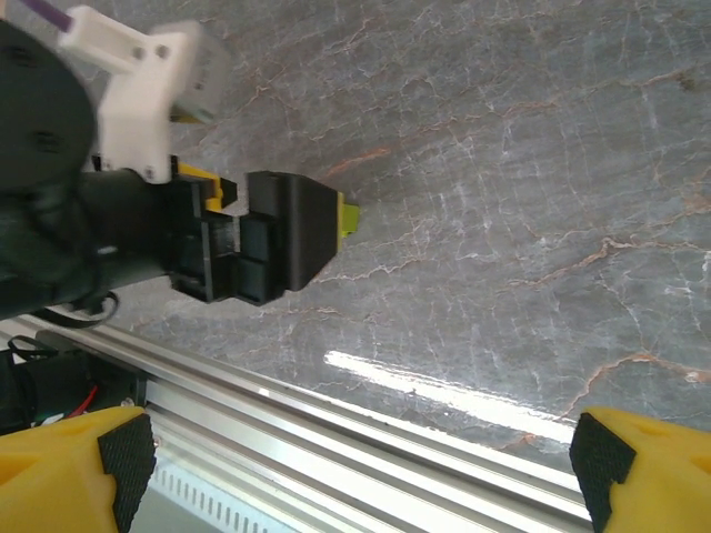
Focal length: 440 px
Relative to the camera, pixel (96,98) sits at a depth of nineteen inches.
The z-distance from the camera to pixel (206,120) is nine inches.
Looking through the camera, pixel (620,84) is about ten inches away.
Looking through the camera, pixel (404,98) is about twelve inches away.
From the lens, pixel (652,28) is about nine inches away.
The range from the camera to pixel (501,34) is eleven inches.
